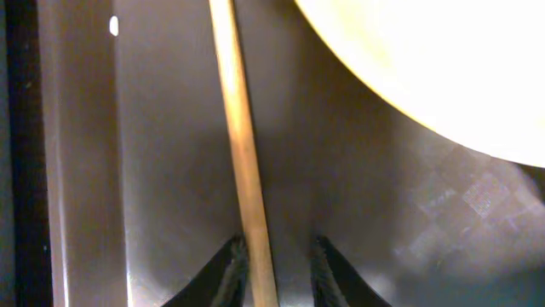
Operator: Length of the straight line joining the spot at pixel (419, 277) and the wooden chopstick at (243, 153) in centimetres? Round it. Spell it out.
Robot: Seven centimetres.
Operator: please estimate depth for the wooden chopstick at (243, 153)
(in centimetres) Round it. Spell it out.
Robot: Nine centimetres.
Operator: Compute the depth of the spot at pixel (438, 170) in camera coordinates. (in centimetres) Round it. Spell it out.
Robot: Nine centimetres.
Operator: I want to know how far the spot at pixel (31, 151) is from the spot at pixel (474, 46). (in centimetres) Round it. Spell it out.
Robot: Fifteen centimetres.
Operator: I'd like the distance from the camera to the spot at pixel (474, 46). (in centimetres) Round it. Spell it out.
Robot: Eight centimetres.
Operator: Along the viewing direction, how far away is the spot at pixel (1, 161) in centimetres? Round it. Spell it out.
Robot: Nine centimetres.
